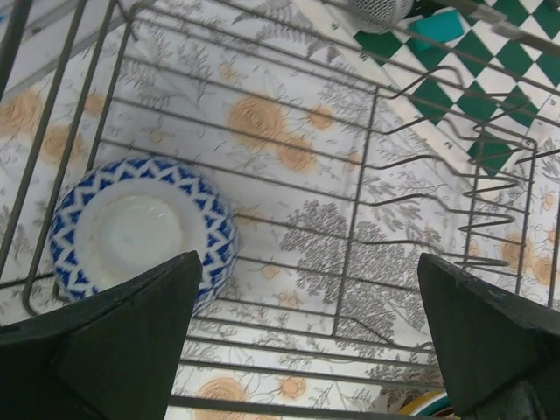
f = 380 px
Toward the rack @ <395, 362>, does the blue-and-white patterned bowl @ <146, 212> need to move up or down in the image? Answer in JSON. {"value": "down"}
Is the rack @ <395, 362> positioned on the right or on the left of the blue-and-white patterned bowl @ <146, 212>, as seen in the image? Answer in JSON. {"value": "right"}
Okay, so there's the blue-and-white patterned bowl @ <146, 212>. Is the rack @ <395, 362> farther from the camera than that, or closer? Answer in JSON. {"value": "farther"}
